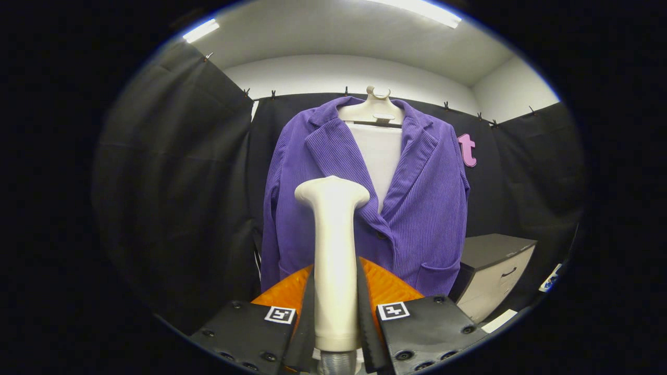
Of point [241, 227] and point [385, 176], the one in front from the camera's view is point [385, 176].
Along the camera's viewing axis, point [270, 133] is 1053 mm out.
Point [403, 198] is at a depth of 289 mm.
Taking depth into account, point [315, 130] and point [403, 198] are 228 mm apart.
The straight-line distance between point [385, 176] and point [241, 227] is 954 mm.
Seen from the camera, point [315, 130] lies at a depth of 322 mm.
